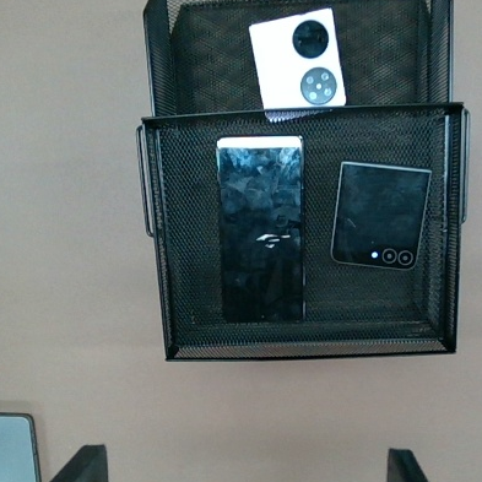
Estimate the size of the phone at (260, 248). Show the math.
Actual size ≈ 15.4 cm
Opposite edges: (259, 136), (262, 321)
Size in the image = √((262 − 259)² + (321 − 136)²) = 185 px
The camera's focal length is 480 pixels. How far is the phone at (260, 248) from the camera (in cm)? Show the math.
Distance from the camera = focal length × actual size ÷ size in the image = 480 × 15.4 ÷ 185 = 40.0 cm
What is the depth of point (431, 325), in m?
0.45
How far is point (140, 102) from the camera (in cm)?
51.1
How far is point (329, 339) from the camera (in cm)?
42.2
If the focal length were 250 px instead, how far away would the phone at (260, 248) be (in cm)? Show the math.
Distance from the camera = focal length × actual size ÷ size in the image = 250 × 15.4 ÷ 185 = 20.8 cm
